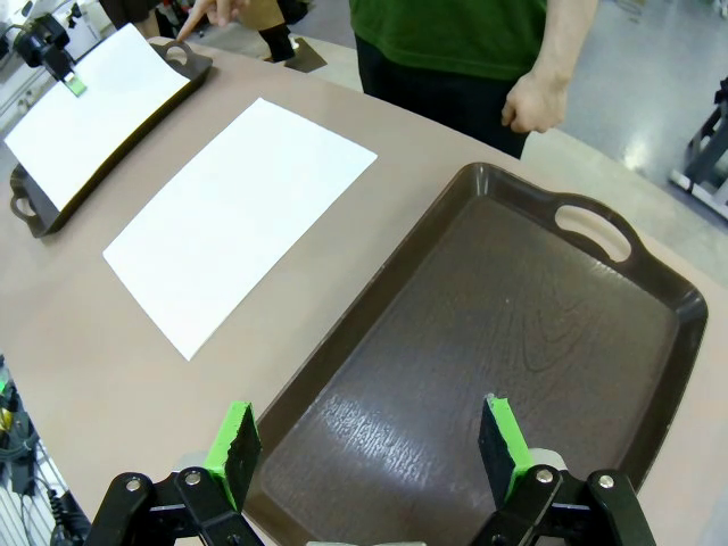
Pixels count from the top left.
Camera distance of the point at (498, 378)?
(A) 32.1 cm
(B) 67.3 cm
A
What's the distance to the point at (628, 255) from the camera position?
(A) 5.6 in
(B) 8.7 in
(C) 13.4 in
C
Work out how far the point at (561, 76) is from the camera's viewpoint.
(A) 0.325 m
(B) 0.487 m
B
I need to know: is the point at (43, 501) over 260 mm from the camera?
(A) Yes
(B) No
A
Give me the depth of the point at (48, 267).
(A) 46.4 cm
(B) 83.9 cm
A
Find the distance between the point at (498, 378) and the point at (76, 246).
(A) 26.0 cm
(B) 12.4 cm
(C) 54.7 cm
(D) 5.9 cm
C
